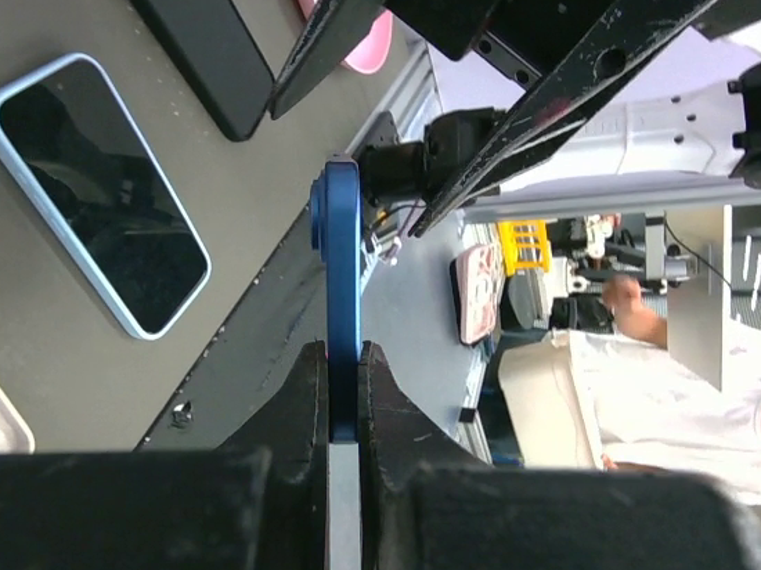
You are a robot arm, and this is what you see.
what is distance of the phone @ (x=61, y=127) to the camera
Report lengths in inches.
10.5

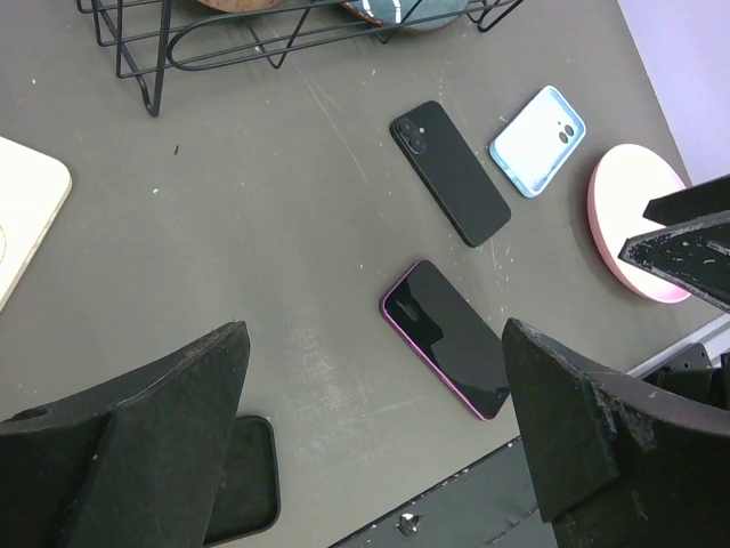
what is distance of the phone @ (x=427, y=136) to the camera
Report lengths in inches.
17.2

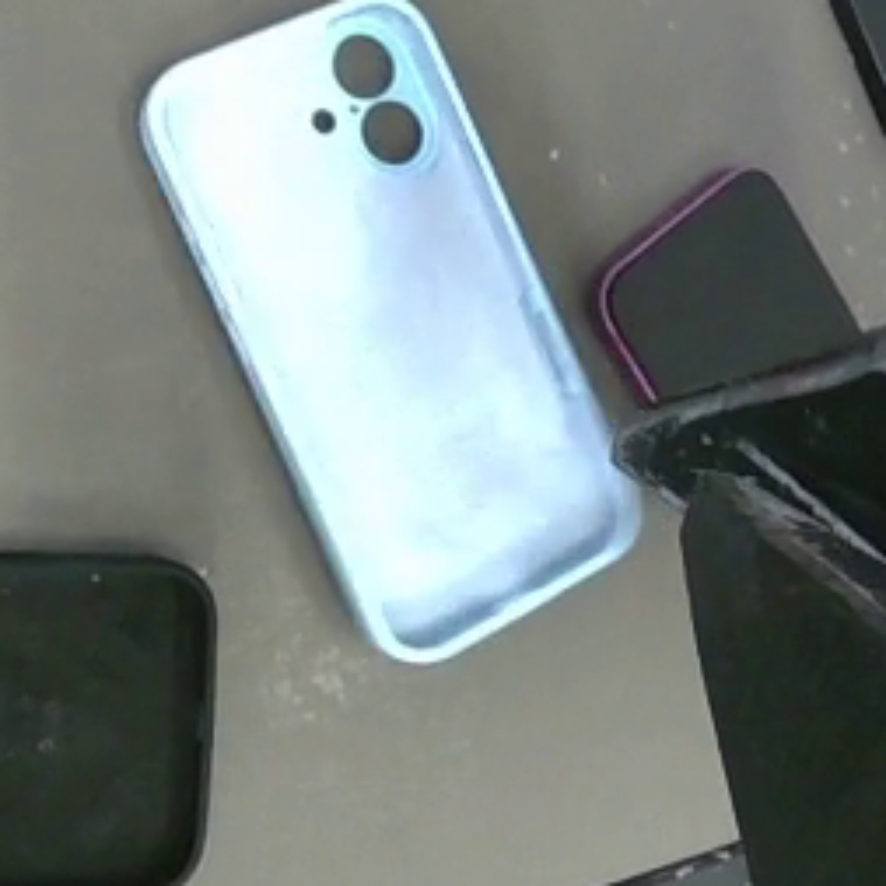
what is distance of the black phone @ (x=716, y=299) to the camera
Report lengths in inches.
14.6

